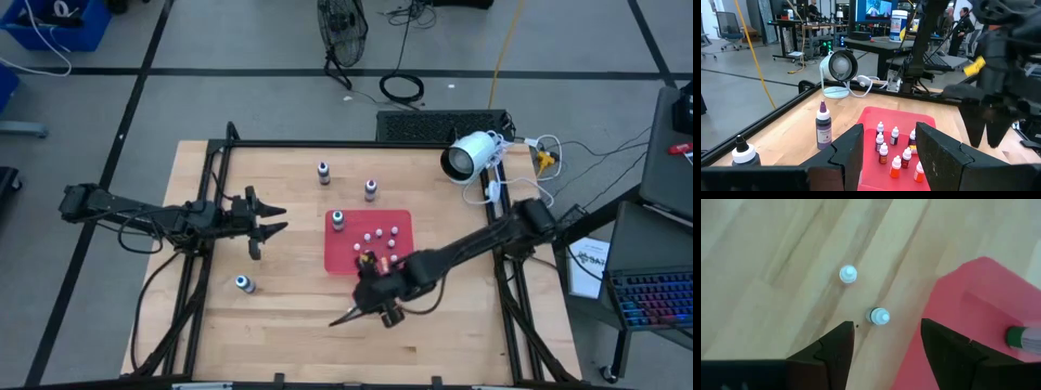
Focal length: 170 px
The tray at 872,170 - up or down from the gripper's centerline in the wrist image? Answer: down
Approach-axis distance from fingertips to the tray at 872,170, please. In meters, please. Answer: 0.194
Sideways distance, fingertips to the tray at 872,170? In meters, please. Answer: left 0.011
